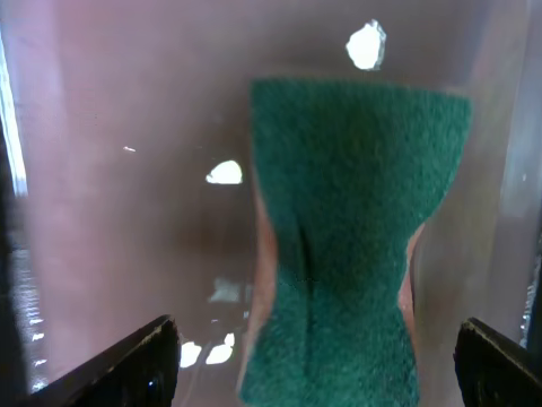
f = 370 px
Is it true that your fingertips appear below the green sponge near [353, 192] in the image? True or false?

true

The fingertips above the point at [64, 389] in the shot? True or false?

true

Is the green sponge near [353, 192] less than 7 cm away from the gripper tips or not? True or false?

true

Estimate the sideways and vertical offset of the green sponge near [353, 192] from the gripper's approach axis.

0.9 cm to the right, 3.7 cm up

